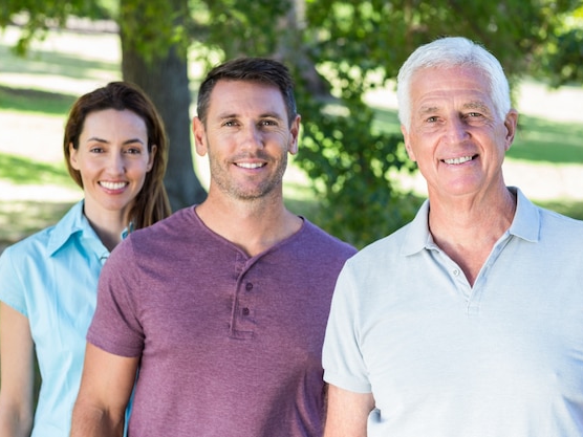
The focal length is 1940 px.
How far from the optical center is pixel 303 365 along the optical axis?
17.8ft

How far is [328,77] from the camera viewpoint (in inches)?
553

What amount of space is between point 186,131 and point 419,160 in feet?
50.9

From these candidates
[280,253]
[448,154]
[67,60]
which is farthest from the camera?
[67,60]

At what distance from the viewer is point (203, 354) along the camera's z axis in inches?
213

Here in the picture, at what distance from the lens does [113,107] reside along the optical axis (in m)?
6.65

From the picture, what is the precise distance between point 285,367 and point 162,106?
46.6ft

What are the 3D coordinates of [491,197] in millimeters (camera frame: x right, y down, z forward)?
(496, -52, 4819)

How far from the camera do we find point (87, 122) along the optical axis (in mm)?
6674

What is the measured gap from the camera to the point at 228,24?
558 inches

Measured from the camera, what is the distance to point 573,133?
48.0 metres

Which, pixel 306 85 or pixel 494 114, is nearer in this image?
pixel 494 114

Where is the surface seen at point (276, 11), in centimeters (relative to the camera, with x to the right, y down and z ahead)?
(-11, -154, 1437)

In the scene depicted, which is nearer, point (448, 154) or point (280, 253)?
point (448, 154)

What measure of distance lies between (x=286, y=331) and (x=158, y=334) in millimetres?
361

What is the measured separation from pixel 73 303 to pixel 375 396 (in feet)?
5.62

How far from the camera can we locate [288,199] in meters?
28.8

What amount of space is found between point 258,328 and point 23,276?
1.15 meters

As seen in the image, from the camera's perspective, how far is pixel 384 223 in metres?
13.6

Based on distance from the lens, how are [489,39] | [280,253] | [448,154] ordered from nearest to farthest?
[448,154], [280,253], [489,39]

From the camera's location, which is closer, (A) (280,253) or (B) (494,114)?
(B) (494,114)

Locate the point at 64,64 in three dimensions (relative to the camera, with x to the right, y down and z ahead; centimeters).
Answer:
(-680, -462, 5823)

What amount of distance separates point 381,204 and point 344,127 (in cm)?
65
